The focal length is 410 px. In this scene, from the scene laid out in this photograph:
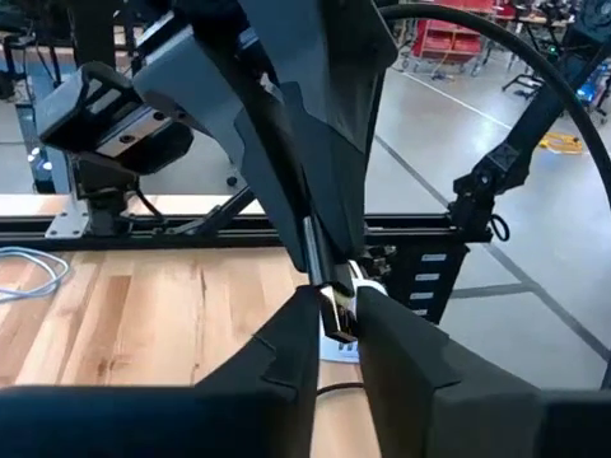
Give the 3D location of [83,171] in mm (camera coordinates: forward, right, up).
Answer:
(553, -302, 79)

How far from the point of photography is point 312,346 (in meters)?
0.073

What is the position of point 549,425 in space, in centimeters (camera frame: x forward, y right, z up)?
(3.8, 2.2, -1.8)

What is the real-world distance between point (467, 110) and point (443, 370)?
201.87 inches

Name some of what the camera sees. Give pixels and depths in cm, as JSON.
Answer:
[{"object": "small pale plug", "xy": [336, 309], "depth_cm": 10.4}]

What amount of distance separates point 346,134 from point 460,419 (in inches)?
3.32

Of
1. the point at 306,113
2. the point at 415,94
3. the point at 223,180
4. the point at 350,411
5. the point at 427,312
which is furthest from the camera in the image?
the point at 415,94

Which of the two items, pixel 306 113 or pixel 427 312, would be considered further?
pixel 427 312

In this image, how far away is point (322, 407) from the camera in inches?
16.43

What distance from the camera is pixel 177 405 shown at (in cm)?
3.4

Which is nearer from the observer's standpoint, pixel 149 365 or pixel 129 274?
pixel 149 365

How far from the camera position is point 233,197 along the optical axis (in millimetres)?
611

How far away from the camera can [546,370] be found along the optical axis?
1.553 meters

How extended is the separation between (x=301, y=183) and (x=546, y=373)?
1.769 metres

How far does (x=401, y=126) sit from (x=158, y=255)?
371.2 centimetres

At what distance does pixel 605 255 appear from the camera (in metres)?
2.358

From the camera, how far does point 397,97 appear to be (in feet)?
15.956

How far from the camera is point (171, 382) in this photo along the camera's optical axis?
1.392ft
